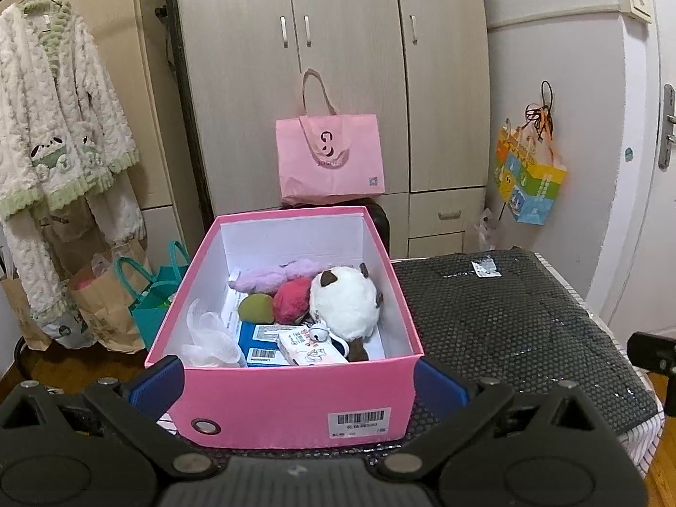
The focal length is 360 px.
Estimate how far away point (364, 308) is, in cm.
35.8
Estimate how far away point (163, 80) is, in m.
1.139
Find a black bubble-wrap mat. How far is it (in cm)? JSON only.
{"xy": [507, 325], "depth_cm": 39.5}
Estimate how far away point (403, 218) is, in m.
1.290
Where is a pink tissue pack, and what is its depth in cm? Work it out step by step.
Pixel: (312, 351)
Opposite edges: (278, 346), (335, 346)
Span in the image = 335 - 278 = 57 px
Physical span: about 5.7 cm
Distance from the camera = focal length * physical span / span in the image = 360 * 5.7 / 57 = 36.0 cm
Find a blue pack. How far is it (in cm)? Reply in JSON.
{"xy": [264, 346], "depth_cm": 38.4}
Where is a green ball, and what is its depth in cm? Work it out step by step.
Pixel: (255, 308)
Opposite edges: (238, 308), (273, 308)
Span in the image = 273 - 238 = 35 px
Physical span: about 4.3 cm
Distance from the camera = focal length * physical span / span in the image = 360 * 4.3 / 35 = 44.2 cm
